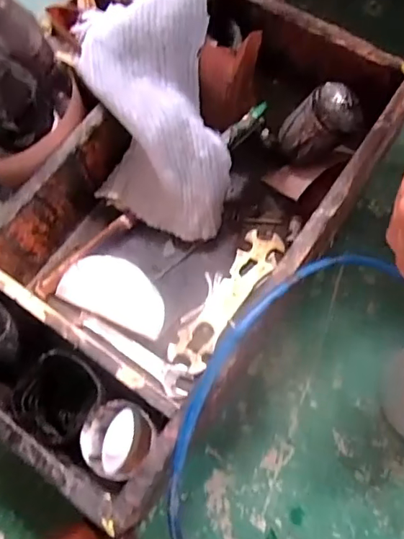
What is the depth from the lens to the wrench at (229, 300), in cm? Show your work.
Edge pixels: (269, 230), (174, 364)
True span across the line of sight ≈ 16.6 cm
Apparent span = √((269 - 174)² + (364 - 230)²) = 164 px
Focal length ≈ 490 px
Distance = focal length · true span / apparent span = 490 · 16.6 / 164 = 49.6 cm
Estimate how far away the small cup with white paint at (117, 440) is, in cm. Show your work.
Edge pixels: (141, 408), (92, 471)
True span across the line of sight ≈ 6.3 cm
Apparent span = √((141 - 92)² + (471 - 408)²) = 80 px
Distance = focal length · true span / apparent span = 490 · 6.3 / 80 = 38.6 cm
